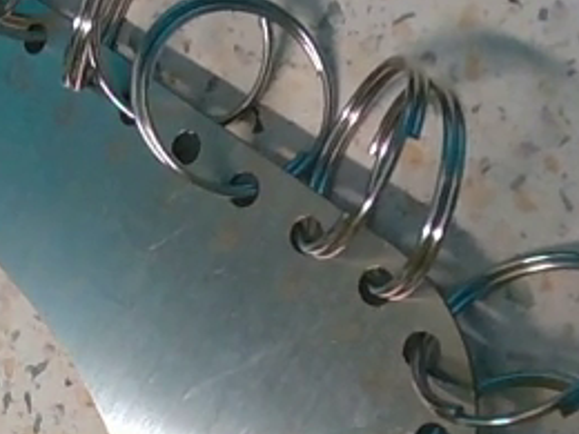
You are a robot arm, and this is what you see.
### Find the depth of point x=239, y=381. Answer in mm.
roughly 103 mm

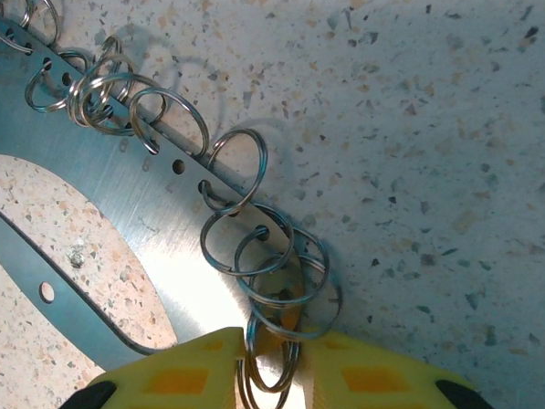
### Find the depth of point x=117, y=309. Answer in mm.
roughly 116 mm

